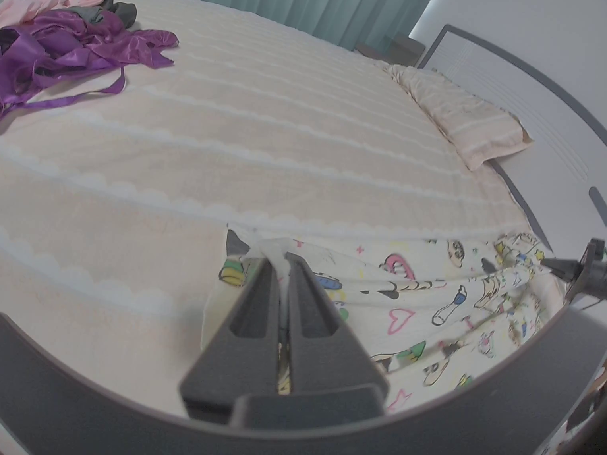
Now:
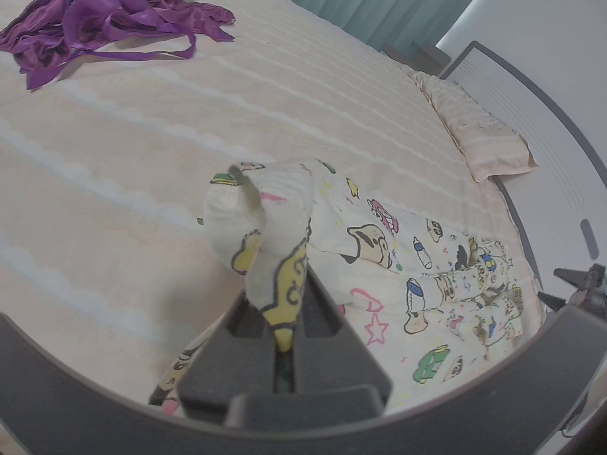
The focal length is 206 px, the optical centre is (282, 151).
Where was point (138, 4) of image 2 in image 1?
[67, 45]
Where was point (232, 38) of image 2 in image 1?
[171, 62]
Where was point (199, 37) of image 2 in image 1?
[132, 68]
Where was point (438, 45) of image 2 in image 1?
[411, 35]
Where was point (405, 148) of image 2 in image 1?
[382, 152]
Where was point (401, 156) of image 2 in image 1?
[376, 163]
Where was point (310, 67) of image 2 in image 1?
[263, 79]
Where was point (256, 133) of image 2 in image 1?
[178, 172]
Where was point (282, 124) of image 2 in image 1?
[215, 154]
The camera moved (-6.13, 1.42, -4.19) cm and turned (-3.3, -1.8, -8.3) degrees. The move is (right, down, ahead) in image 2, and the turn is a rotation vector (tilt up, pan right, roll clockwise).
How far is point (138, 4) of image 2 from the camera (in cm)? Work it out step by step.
Same point in image 1: (67, 45)
Lens distortion: too large to triangulate
Estimated depth ≈ 22.3 cm
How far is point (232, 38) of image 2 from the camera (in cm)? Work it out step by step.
Same point in image 1: (171, 62)
Lens distortion: too large to triangulate
Estimated depth ≈ 34.1 cm
